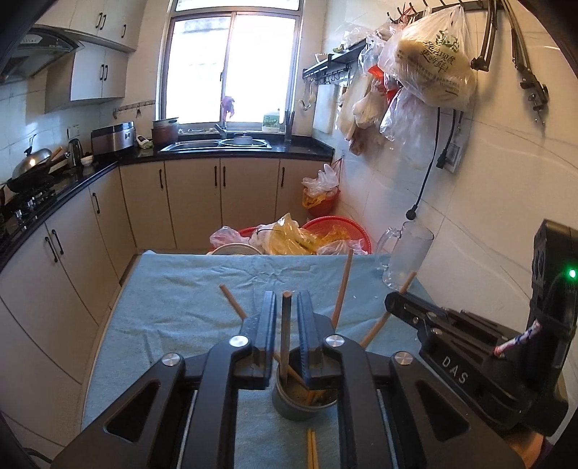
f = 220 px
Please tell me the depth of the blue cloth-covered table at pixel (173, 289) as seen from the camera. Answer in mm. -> approximately 404 millimeters
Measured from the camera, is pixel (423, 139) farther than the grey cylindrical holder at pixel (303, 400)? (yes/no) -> yes
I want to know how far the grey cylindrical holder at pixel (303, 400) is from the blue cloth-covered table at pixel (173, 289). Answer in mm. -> approximately 334 millimeters
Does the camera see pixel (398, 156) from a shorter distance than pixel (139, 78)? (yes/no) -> yes
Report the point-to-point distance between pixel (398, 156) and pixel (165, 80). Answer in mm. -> approximately 1898 millimeters
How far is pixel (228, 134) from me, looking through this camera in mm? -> approximately 1562 millimeters
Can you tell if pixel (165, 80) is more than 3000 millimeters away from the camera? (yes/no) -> no
